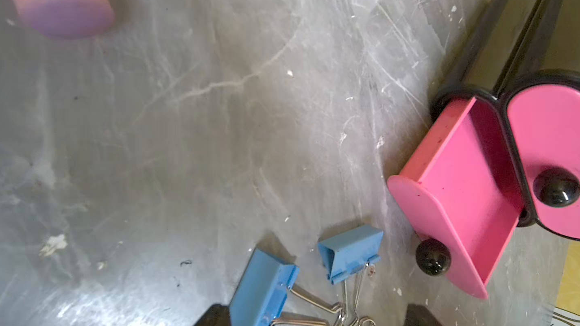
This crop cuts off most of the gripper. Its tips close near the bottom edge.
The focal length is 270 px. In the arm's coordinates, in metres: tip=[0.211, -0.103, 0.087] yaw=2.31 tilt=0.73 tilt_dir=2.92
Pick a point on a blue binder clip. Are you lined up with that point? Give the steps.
Blue binder clip: pixel (347, 252)
Going straight down, the gripper lands at: (230, 248)
Gap right in the image ≈ 0.080 m
Gap up in the image ≈ -0.015 m
Image right, in the arm's axes = (cos(yaw), sin(yaw)) = (cos(2.31), sin(2.31)) = (-0.674, 0.739)
Image up, in the arm's axes = (-sin(yaw), cos(yaw)) = (-0.739, -0.674)
Move = gap right * image right + gap up * image up = 0.080 * (-0.674, 0.739) + (-0.015) * (-0.739, -0.674) = (-0.043, 0.069) m
Goal = tip + move = (0.211, -0.103) + (-0.043, 0.069) = (0.168, -0.034) m
Distance to move = sqrt((-0.043)^2 + 0.069^2) = 0.081 m
Lined up (within 0.02 m)? 0.081 >= 0.02, so no
